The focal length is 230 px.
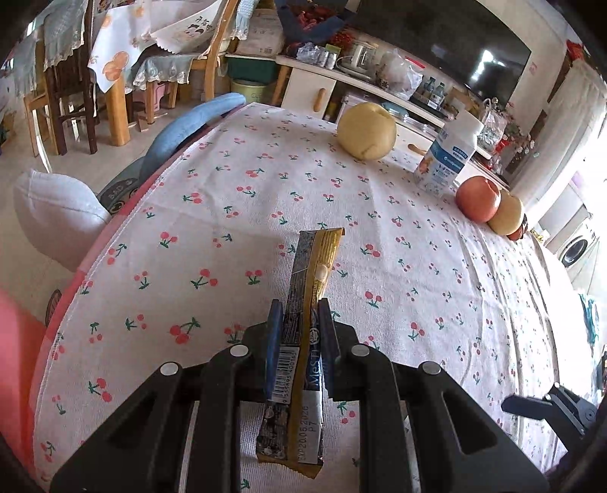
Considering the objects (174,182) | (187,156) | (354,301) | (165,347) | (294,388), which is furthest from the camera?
(187,156)

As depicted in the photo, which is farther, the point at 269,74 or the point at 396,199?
the point at 269,74

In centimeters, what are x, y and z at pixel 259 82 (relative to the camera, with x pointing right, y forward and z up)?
(-23.4, 107.9, 95.5)

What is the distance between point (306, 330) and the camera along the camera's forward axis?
0.105 meters

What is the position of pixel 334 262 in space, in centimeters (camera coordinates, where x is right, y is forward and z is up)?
(2.5, 16.9, -1.1)

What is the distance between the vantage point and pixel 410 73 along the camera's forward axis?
856 mm

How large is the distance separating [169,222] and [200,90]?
5.582 ft

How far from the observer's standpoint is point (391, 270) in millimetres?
180

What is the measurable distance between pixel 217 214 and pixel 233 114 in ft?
0.682

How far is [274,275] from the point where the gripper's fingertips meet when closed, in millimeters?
30

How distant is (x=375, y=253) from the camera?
0.186 meters

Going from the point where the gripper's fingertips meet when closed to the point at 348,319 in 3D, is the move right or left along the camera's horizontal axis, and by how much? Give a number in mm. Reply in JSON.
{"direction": "right", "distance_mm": 32}

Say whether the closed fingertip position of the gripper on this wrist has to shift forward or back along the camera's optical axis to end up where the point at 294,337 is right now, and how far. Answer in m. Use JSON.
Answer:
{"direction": "back", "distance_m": 0.029}

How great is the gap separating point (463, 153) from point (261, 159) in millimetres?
259

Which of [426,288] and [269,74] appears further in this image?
[269,74]

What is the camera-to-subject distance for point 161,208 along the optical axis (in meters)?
0.156

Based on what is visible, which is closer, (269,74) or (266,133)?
(266,133)

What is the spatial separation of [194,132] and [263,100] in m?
1.188

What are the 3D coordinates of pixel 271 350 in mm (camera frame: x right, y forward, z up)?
(-11, 79, -38)

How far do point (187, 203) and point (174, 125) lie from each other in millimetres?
128

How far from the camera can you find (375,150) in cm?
26.4

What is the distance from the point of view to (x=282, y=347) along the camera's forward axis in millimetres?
97

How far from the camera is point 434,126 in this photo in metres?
1.105

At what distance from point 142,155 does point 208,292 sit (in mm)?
1117

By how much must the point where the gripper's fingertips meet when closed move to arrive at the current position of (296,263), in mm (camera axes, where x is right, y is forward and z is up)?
(-2, 11, 25)

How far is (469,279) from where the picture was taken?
0.204 m

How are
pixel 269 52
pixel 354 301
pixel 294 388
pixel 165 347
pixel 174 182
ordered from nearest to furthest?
pixel 294 388, pixel 165 347, pixel 354 301, pixel 174 182, pixel 269 52
